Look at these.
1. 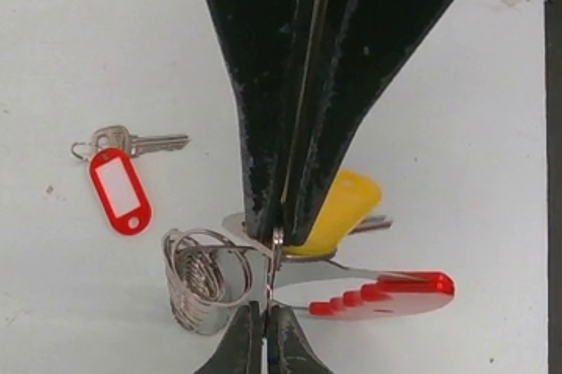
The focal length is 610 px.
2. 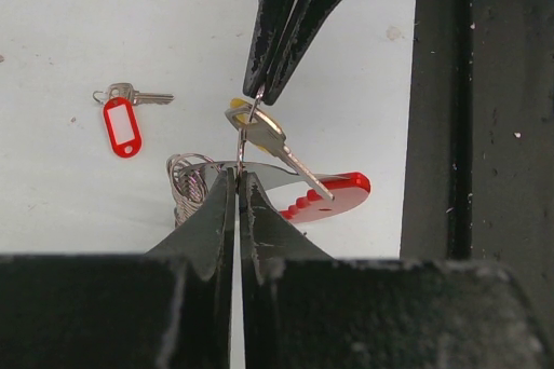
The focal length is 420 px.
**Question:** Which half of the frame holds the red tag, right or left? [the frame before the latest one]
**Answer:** Left.

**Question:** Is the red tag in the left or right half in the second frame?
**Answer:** Left.

